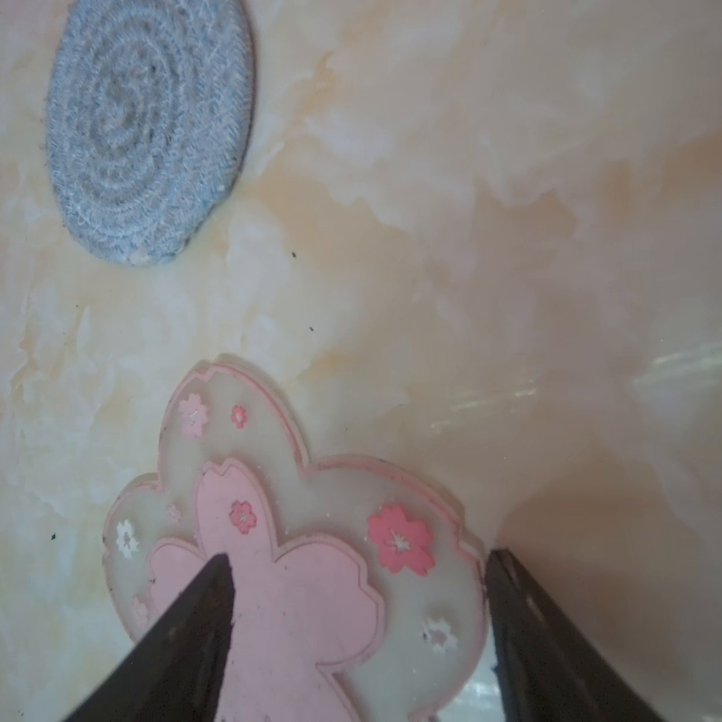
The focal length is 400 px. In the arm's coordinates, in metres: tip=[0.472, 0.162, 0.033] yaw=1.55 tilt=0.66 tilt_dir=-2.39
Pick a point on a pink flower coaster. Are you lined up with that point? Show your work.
Pink flower coaster: at (339, 537)
Where the gripper would land, going straight down: (385, 543)
Error right in the picture ~ -0.015 m
Error up in the picture ~ -0.001 m
Picture right, in the arm's axes = (cos(yaw), sin(yaw)) = (cos(1.55), sin(1.55)) = (0.021, 1.000)
Picture up, in the arm's axes = (-sin(yaw), cos(yaw)) = (-1.000, 0.021)
Move = error right * picture right + error up * picture up = -0.015 * (0.021, 1.000) + (-0.001) * (-1.000, 0.021) = (0.001, -0.015) m
Target = tip + move = (0.472, 0.162) + (0.001, -0.015) = (0.473, 0.147) m
Length of the move = sqrt(0.001**2 + (-0.015)**2) = 0.015 m
Lined up (within 0.02 m)? 0.015 < 0.02, so yes
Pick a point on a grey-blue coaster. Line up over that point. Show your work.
Grey-blue coaster: at (150, 86)
Where the gripper would land, going straight down: (385, 543)
Error right in the picture ~ -0.083 m
Error up in the picture ~ 0.133 m
Picture right, in the arm's axes = (cos(yaw), sin(yaw)) = (cos(1.55), sin(1.55)) = (0.021, 1.000)
Picture up, in the arm's axes = (-sin(yaw), cos(yaw)) = (-1.000, 0.021)
Move = error right * picture right + error up * picture up = -0.083 * (0.021, 1.000) + 0.133 * (-1.000, 0.021) = (-0.135, -0.080) m
Target = tip + move = (0.472, 0.162) + (-0.135, -0.080) = (0.337, 0.082) m
Length of the move = sqrt((-0.135)**2 + (-0.080)**2) = 0.157 m
Already lined up (within 0.02 m)? 0.157 >= 0.02, so no
